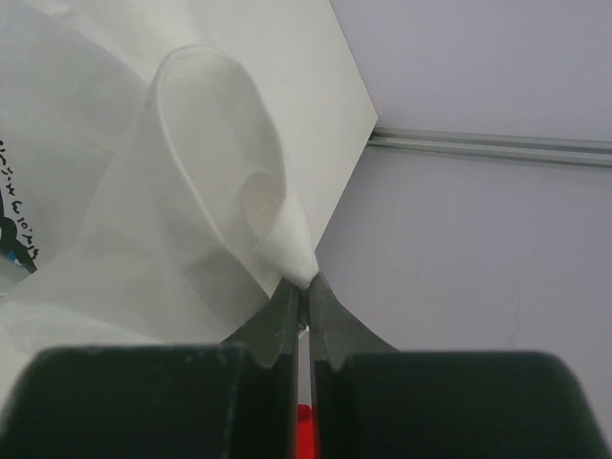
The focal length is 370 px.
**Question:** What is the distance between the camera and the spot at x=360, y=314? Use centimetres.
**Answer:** The depth is 56.7 cm.

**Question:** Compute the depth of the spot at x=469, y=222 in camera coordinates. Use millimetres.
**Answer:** It's roughly 559 mm from the lens.

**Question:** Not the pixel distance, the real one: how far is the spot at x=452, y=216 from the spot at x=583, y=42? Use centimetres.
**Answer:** About 26.1 cm.

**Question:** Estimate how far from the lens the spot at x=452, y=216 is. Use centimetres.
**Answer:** Maybe 57.3 cm.

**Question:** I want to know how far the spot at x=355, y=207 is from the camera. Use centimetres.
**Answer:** Roughly 65.9 cm from the viewpoint.

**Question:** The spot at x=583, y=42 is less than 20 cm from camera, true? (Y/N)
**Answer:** N

